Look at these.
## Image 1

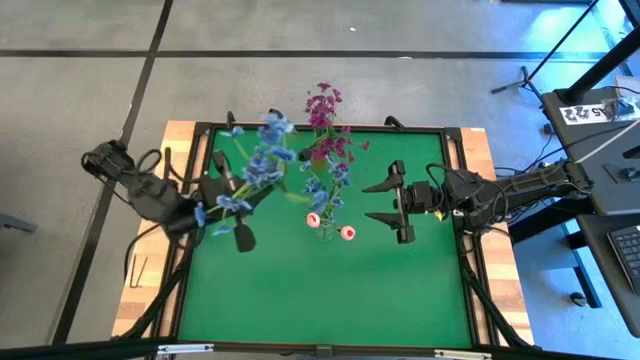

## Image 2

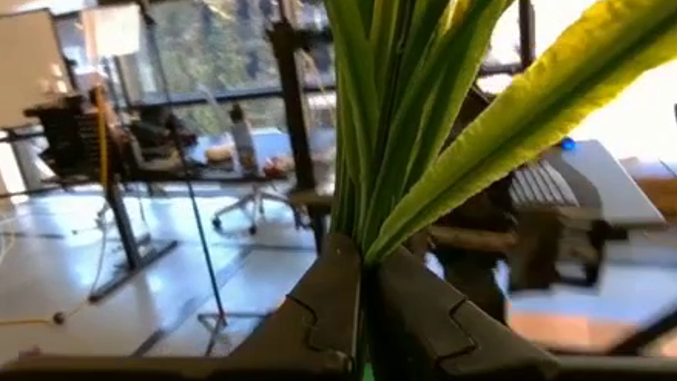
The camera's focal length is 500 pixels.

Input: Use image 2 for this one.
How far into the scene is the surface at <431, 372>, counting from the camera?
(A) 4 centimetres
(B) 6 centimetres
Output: (B) 6 centimetres
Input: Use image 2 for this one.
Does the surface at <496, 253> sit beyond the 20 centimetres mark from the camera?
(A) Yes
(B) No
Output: (A) Yes
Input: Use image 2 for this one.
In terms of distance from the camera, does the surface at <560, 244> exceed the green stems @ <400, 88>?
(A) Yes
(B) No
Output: (A) Yes
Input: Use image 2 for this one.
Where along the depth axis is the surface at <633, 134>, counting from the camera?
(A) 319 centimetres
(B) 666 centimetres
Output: (A) 319 centimetres
